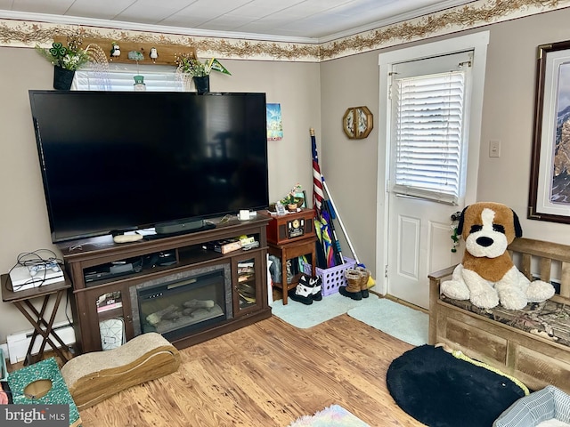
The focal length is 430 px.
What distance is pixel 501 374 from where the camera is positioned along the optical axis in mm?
2502

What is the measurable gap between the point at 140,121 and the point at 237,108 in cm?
74

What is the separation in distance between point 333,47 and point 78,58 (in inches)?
86.5

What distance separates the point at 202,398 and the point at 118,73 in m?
2.32

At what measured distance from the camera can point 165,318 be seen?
304 cm

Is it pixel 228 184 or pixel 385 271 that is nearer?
pixel 228 184

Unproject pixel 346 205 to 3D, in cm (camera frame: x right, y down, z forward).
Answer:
(59, -7, 415)

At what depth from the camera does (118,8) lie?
8.86ft

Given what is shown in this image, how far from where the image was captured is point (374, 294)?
395 centimetres

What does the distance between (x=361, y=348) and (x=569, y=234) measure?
150 centimetres

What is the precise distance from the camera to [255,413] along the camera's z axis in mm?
2357

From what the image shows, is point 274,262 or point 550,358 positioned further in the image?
point 274,262

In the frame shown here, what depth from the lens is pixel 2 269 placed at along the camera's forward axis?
113 inches

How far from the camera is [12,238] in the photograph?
9.44 ft

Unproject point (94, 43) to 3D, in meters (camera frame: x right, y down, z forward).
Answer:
(-1.31, -1.18, 2.94)

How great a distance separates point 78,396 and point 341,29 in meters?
3.35

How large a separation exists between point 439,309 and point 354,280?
3.42 ft

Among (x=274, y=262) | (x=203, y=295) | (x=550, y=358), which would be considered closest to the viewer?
(x=550, y=358)

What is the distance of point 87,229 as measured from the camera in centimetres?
273

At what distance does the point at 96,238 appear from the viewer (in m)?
2.88

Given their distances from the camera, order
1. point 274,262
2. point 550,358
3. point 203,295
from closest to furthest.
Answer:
point 550,358 < point 203,295 < point 274,262

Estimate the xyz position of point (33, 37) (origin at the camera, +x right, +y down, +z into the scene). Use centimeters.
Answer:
(-164, -114, 277)

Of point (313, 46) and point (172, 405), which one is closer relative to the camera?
point (172, 405)
